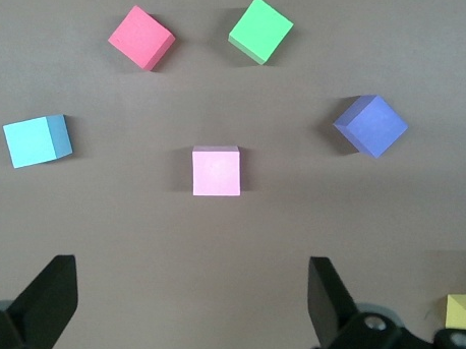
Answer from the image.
Measuring the green block located at (261, 28)'s sideways offset from the gripper along the camera's right-to-left axis, is it negative or positive?

Negative.

Would sliding the purple block located at (370, 123) a little rightward in the image bring it nearer to the pink block located at (139, 37)?

No.

With col = int(2 * x / width), which index would the purple block located at (370, 123) get, column 1 or column 0?

Column 1.

Starting at the green block located at (261, 28) in the picture, which horizontal direction leads toward the pink block located at (139, 37), left or right?

Left.

